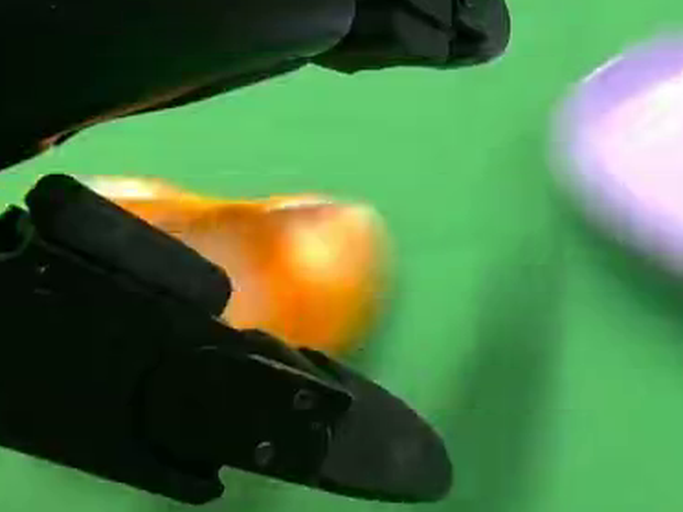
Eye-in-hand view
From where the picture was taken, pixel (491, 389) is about 188 millimetres away.
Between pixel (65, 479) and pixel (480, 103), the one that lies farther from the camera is pixel (480, 103).
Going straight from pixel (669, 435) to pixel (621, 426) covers 11 millimetres.
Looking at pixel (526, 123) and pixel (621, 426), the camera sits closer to pixel (621, 426).
